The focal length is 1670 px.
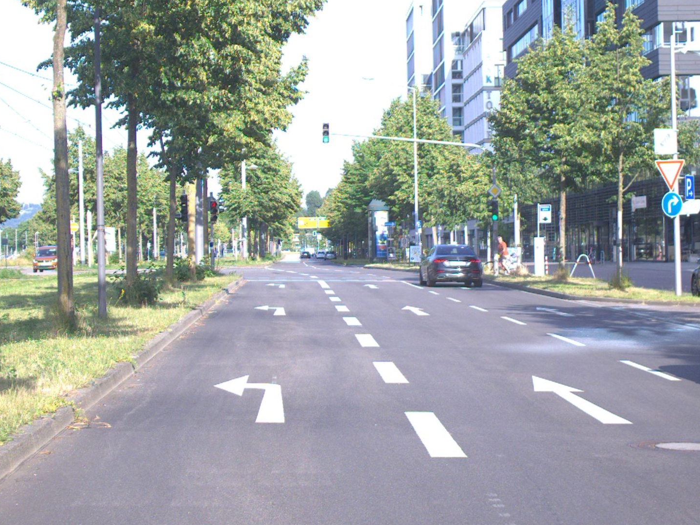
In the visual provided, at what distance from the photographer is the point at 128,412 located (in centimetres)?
1468

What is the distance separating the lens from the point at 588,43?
53.3 m

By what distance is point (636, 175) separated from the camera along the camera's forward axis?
147 ft

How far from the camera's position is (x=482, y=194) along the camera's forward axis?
7428cm

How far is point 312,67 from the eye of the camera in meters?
54.4

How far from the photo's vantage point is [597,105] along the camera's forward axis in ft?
146

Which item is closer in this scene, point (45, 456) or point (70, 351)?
point (45, 456)

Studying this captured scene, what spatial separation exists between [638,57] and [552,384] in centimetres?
2817

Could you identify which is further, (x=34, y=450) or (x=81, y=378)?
(x=81, y=378)

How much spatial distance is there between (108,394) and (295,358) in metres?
6.30

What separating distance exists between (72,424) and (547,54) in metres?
41.8

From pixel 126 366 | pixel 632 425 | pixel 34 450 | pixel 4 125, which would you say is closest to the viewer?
pixel 34 450

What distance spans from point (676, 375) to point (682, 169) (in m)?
21.7

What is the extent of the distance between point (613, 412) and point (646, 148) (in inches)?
1230

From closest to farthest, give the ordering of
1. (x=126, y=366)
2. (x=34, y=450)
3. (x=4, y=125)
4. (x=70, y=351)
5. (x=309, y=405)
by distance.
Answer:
(x=34, y=450) < (x=309, y=405) < (x=126, y=366) < (x=70, y=351) < (x=4, y=125)

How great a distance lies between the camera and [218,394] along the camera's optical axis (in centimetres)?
1643

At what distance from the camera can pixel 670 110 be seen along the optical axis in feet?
144

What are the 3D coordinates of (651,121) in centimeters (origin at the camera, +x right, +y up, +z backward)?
(799, 372, -4435)

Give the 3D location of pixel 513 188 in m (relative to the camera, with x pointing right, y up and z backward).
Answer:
(6.63, 2.96, -67.69)

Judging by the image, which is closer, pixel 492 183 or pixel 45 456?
pixel 45 456

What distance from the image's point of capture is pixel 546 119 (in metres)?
53.6

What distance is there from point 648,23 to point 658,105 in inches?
85.2

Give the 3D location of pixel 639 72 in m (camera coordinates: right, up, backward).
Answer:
(7.53, 4.91, -43.52)
